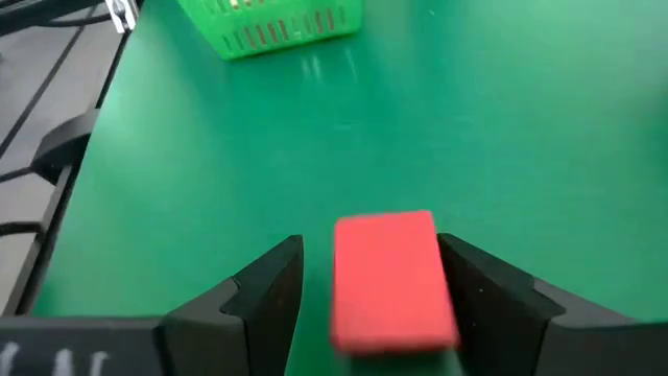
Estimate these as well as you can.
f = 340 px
For the loose red block, the width is 2.9cm.
Along the camera's viewing axis, the loose red block is 8.7cm out.
